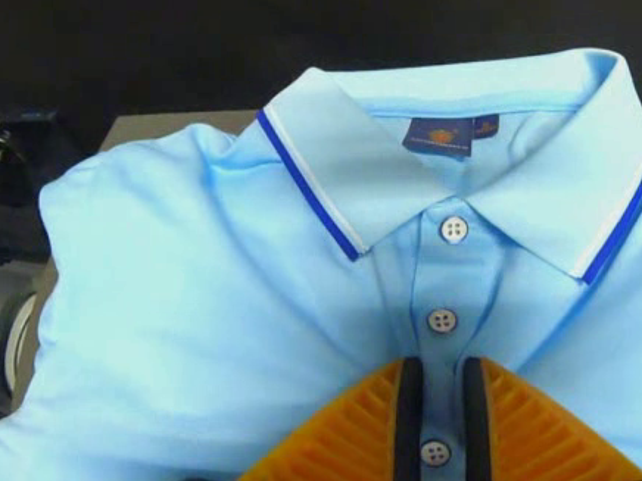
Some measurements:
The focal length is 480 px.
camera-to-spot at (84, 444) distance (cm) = 15.2
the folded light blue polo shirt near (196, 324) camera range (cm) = 17.5
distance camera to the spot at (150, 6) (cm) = 55.9
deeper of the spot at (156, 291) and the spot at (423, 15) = spot at (423, 15)
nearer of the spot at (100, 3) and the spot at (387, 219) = spot at (387, 219)
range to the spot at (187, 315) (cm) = 17.7
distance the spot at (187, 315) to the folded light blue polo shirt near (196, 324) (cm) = 0.5
